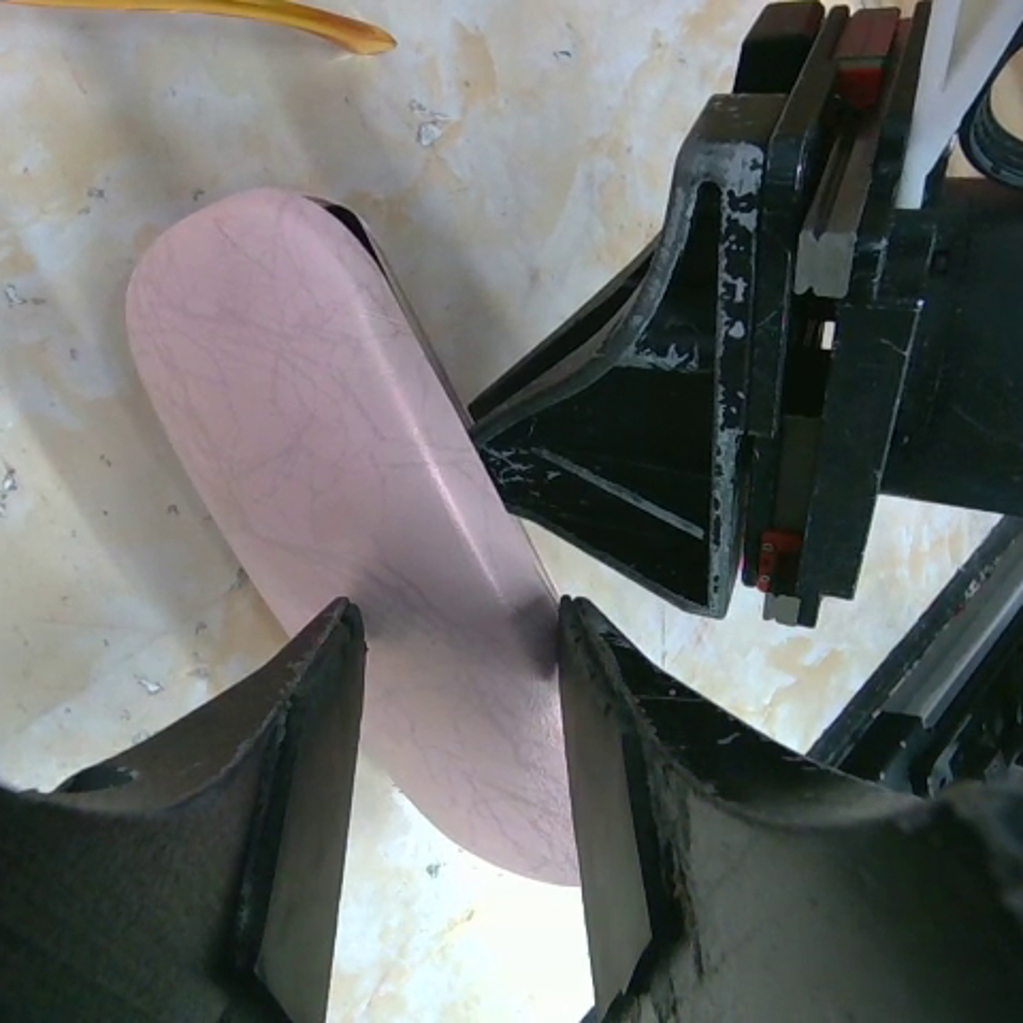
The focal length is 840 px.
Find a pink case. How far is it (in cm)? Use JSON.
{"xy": [301, 399], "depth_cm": 13.6}
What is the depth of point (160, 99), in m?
0.18
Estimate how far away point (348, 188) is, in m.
0.21
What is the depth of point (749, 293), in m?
0.12
